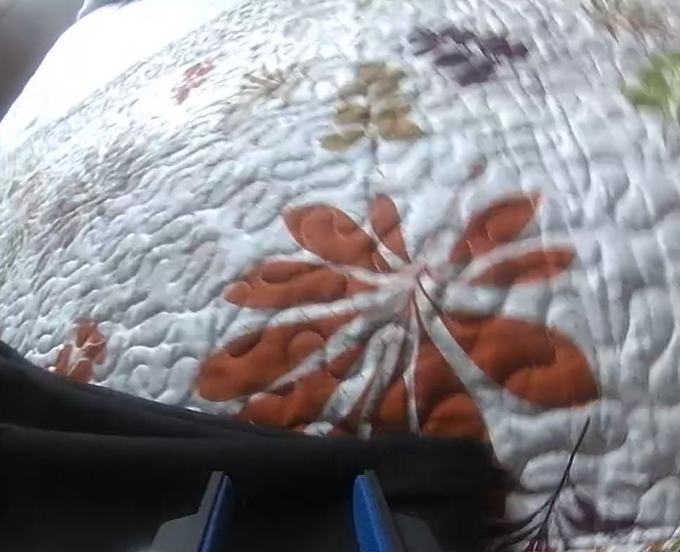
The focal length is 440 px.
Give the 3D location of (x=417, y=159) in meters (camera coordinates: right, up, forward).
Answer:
(0.037, 0.056, 0.198)

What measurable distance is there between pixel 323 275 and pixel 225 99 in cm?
21.2

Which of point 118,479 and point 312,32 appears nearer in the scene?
point 118,479

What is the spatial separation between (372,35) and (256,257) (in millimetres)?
202

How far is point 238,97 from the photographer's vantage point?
0.309m

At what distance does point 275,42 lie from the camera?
0.352 metres

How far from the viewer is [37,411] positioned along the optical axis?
19.2cm

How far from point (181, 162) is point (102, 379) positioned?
16.0 cm

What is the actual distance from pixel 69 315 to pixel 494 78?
1.000ft

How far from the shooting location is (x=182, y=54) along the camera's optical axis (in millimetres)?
472

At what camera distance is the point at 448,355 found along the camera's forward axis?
0.144m

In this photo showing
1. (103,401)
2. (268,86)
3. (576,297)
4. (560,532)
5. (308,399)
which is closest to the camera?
(560,532)

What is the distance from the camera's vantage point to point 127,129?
1.276 feet

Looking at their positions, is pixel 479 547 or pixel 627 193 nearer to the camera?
pixel 479 547

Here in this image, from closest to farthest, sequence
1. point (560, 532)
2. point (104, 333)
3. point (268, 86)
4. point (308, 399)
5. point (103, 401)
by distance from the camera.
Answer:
point (560, 532), point (308, 399), point (103, 401), point (104, 333), point (268, 86)

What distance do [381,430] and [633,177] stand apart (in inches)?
5.80

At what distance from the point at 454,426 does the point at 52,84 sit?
47.45 inches

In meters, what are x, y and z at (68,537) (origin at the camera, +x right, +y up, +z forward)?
(-0.133, -0.123, 0.153)

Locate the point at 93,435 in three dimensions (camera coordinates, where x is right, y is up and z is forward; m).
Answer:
(-0.119, -0.073, 0.173)

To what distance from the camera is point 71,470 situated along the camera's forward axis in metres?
0.164

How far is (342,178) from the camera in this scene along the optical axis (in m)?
0.210

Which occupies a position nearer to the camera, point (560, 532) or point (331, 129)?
point (560, 532)

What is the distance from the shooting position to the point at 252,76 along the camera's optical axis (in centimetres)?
32.3
